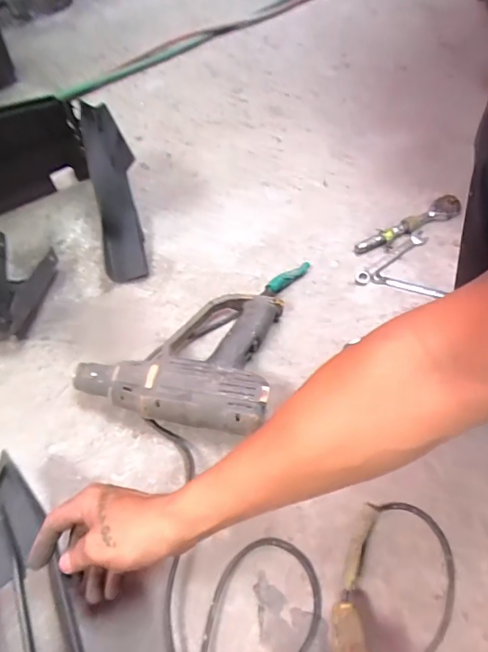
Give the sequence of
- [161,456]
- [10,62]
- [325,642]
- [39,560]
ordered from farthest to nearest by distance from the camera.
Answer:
[10,62]
[161,456]
[325,642]
[39,560]

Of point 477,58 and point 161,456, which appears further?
point 477,58

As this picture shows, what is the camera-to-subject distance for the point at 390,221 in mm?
719

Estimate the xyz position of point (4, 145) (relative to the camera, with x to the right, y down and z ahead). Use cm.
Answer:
(-34.3, -25.8, 65.2)

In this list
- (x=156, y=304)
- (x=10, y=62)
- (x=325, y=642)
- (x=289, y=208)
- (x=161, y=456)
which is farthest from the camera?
(x=10, y=62)

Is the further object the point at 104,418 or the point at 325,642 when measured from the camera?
the point at 104,418

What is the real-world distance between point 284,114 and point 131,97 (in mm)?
281

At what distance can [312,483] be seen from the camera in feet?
1.077

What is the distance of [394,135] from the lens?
798 millimetres

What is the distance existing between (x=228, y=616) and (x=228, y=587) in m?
0.026

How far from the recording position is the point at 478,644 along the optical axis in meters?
0.459

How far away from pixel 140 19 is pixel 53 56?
0.210 meters

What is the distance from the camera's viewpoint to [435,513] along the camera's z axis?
0.518m

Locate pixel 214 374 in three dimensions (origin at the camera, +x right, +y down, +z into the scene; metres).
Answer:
(-0.034, 0.056, 0.530)

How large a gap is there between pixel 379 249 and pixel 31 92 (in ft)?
2.309

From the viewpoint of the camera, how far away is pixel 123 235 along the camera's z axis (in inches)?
26.29

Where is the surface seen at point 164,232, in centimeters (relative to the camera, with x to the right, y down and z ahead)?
(-12.4, -14.5, 71.0)

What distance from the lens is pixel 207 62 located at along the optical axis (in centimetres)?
87.9

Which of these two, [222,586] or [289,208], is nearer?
[222,586]

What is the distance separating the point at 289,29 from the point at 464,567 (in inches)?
39.28

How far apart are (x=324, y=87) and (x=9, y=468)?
0.818 m

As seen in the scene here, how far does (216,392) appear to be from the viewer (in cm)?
51.5

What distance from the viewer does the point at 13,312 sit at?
575 mm
